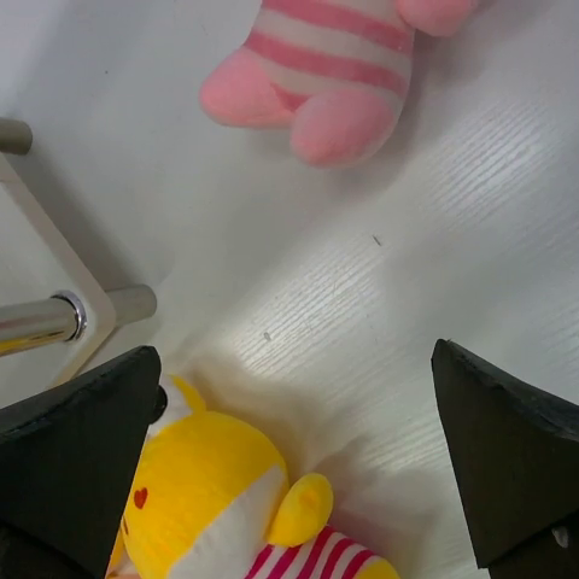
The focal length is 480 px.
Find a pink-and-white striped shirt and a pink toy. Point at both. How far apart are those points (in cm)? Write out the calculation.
Pink-and-white striped shirt: at (331, 555), depth ≈ 25.1 cm
Pink toy: at (321, 66), depth ≈ 20.4 cm
Offset across the image ≈ 23.7 cm
Depth offset = 25.1 − 20.4 = 4.7 cm
Straight-line distance = √(offset across the image² + depth offset²) = √(23.7² + 4.7²) = 24.2 cm
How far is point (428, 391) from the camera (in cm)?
26.8
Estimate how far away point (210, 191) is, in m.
0.303
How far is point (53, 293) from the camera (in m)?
0.275
